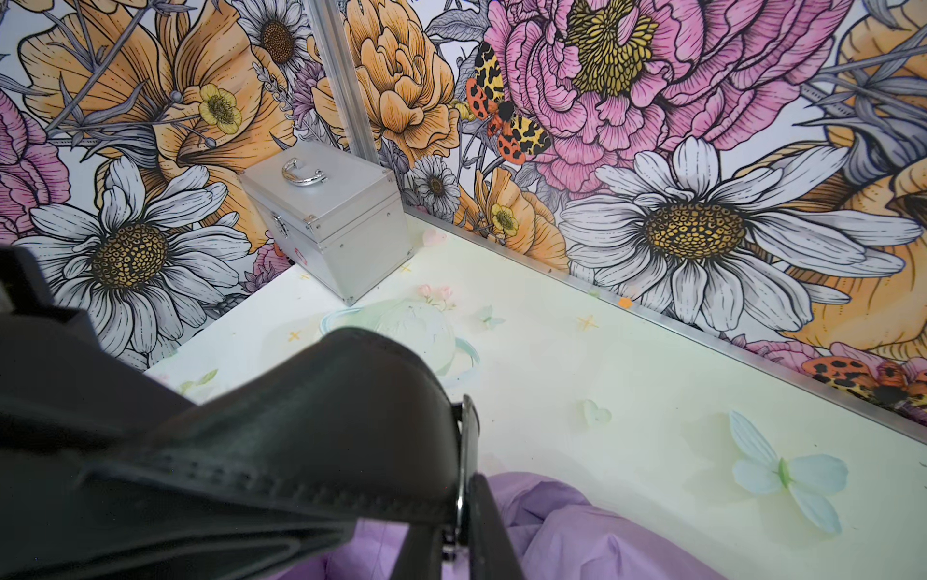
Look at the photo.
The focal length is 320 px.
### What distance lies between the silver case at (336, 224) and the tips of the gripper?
440 mm

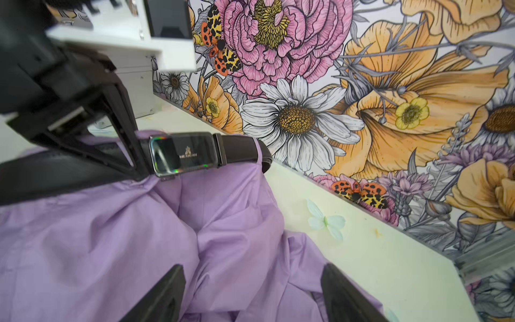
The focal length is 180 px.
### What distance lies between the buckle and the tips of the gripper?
137 mm

